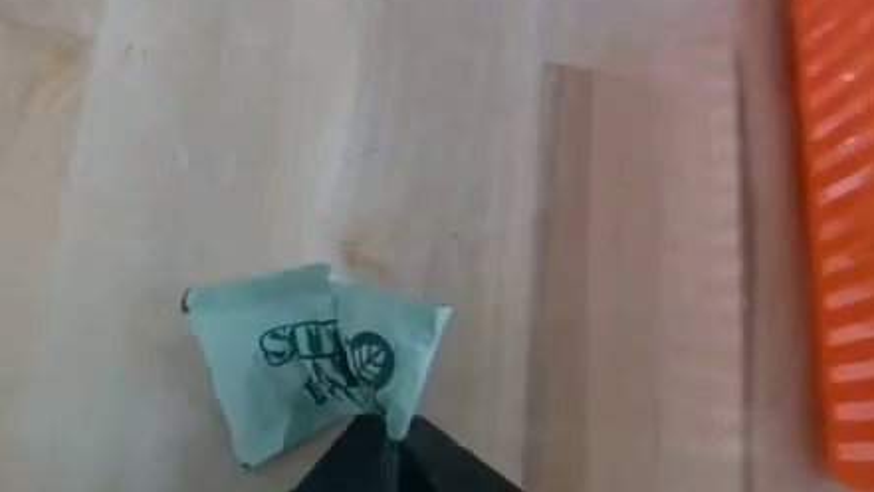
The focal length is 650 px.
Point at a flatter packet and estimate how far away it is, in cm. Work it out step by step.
Location: (318, 344)
Endpoints: (212, 378), (440, 336)
Size in the image = √((440 − 212)² + (378 − 336)²) = 232 px
Actual size ≈ 3.7 cm
Depth = focal length × actual size ÷ size in the image = 650 × 3.7 ÷ 232 = 10.4 cm
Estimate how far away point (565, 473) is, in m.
0.114
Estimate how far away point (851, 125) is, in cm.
11.3
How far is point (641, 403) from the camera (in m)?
0.118
